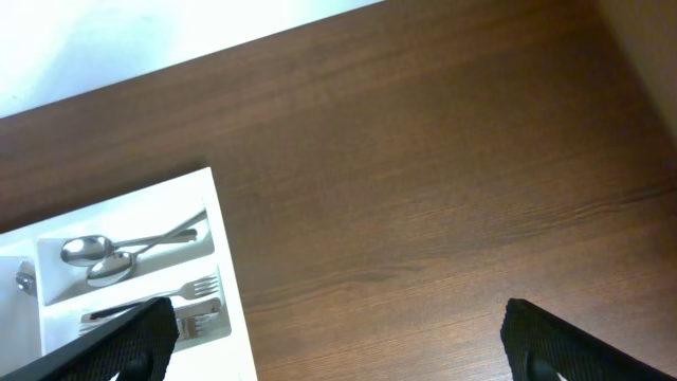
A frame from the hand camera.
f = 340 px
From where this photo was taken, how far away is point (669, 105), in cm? 46.7cm
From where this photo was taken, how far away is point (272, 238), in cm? 48.1cm
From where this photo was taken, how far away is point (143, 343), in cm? 8.0cm
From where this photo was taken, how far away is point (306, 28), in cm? 56.2cm
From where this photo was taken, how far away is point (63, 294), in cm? 45.7cm
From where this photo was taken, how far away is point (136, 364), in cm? 8.0cm
